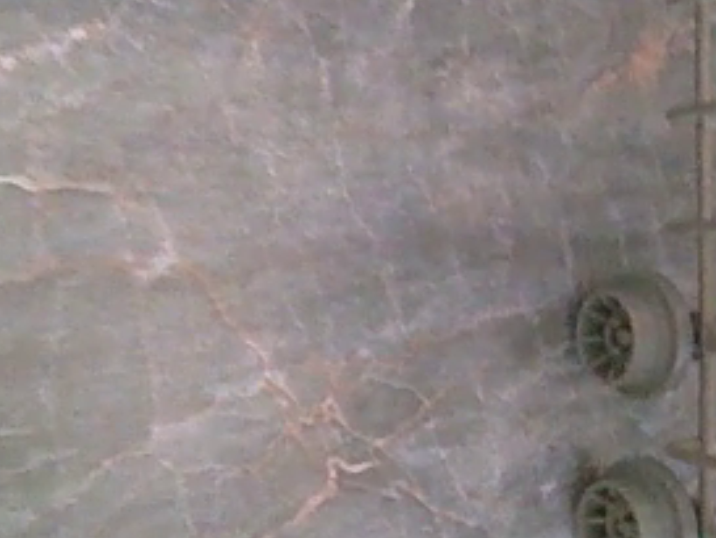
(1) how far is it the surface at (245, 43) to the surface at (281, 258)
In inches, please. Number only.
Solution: 2.0
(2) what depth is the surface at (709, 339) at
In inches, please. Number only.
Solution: 10.3
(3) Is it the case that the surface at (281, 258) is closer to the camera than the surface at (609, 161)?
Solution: yes
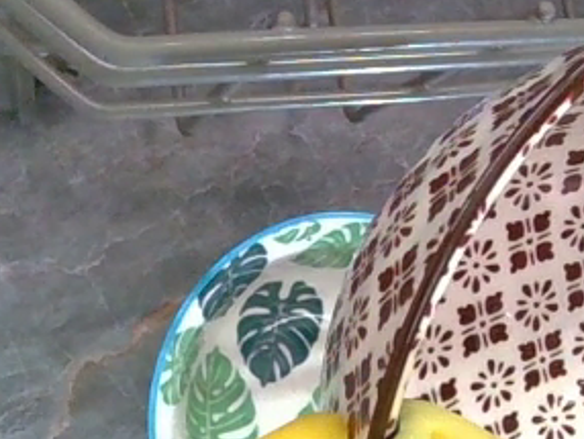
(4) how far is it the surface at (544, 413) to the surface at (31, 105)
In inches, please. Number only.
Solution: 8.5
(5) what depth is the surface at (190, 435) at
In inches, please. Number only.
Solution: 10.6
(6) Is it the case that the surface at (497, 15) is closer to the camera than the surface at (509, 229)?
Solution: no
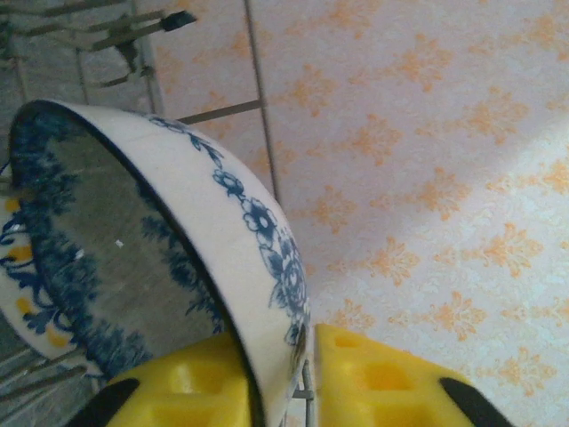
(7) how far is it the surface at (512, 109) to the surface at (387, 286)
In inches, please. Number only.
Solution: 9.1
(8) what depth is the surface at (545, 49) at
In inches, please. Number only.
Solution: 13.2
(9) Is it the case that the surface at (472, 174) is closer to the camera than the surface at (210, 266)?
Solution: no
